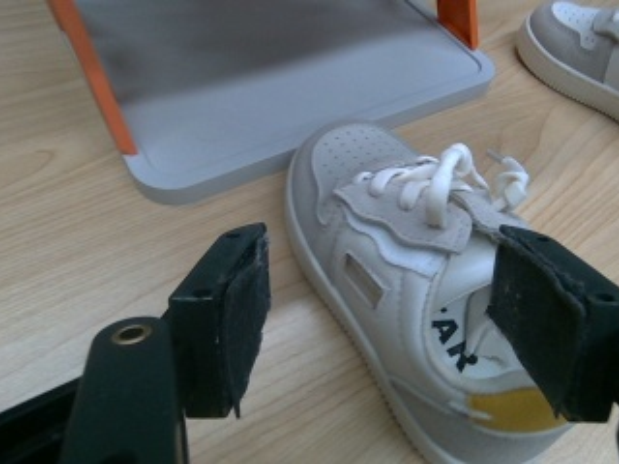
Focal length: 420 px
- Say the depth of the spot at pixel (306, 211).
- 17.8 cm
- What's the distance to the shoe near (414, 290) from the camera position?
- 12.7 cm
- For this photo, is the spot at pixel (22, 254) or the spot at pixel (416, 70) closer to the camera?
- the spot at pixel (22, 254)
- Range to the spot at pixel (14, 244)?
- 19.0 cm
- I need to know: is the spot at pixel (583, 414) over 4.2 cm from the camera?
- yes
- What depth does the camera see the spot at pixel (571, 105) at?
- 28.3 cm
